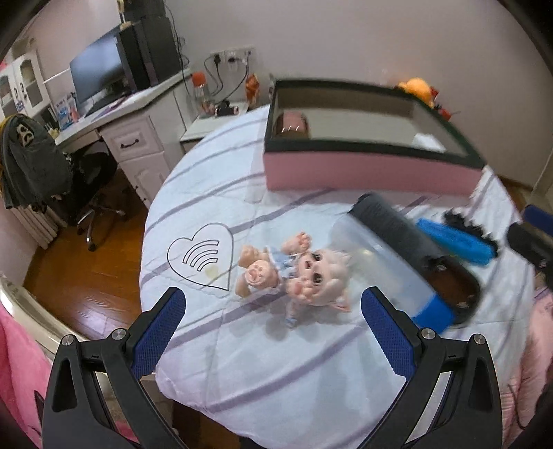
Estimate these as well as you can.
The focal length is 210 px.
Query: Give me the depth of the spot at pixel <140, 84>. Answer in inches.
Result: 27 in
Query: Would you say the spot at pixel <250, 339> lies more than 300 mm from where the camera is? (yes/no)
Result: no
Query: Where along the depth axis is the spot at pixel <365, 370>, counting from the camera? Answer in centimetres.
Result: 11 cm
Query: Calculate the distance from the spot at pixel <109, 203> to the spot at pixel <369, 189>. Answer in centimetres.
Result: 181 cm
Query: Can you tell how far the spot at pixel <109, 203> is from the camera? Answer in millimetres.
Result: 1347 mm
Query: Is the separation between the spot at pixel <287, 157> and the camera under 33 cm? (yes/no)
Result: yes
